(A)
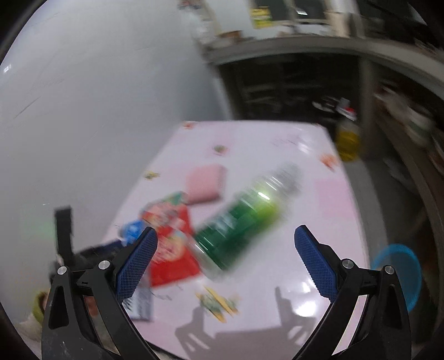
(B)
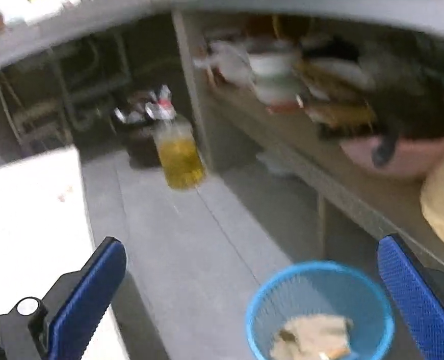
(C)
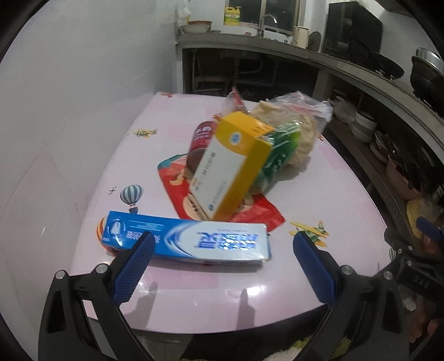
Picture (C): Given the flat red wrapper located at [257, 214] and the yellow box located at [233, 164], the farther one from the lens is the flat red wrapper.
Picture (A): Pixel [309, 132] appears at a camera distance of 43.2 cm.
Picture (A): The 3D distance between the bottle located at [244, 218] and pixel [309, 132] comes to 35.0 cm.
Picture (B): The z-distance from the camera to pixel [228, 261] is 91.3 cm.
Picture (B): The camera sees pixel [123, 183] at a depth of 136.3 cm.
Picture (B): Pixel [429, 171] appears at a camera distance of 44.7 cm.
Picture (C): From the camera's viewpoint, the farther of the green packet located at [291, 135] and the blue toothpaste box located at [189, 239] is the green packet.
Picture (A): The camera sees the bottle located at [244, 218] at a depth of 22.9 cm.
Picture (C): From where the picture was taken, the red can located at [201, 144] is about 24.8 cm away.
